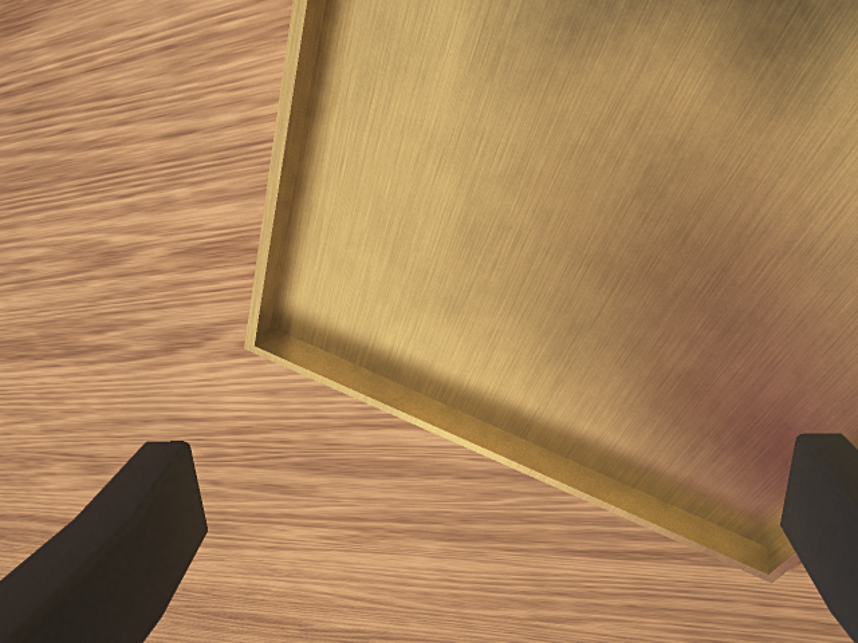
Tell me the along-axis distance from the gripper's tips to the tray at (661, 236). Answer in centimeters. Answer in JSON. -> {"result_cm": 11.2}
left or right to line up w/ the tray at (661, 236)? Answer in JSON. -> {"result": "right"}
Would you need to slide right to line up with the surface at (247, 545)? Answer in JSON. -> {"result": false}
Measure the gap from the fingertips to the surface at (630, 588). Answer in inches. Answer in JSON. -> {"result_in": 9.8}
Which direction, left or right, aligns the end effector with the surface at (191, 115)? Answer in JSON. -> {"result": "left"}
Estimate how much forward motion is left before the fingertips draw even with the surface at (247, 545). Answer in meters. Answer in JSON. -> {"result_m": 0.227}
